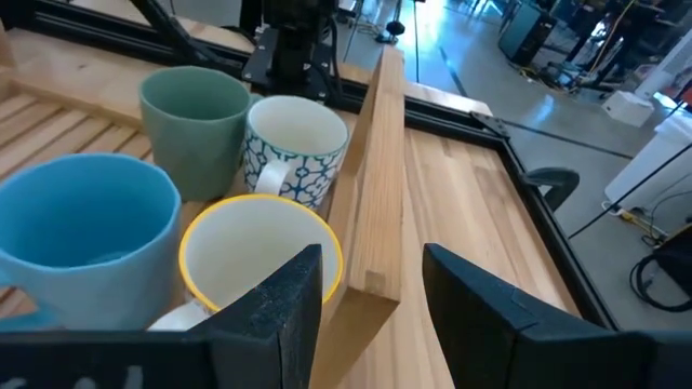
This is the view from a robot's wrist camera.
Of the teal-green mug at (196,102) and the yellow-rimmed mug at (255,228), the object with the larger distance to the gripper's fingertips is the teal-green mug.
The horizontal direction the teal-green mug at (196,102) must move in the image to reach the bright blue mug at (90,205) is left.
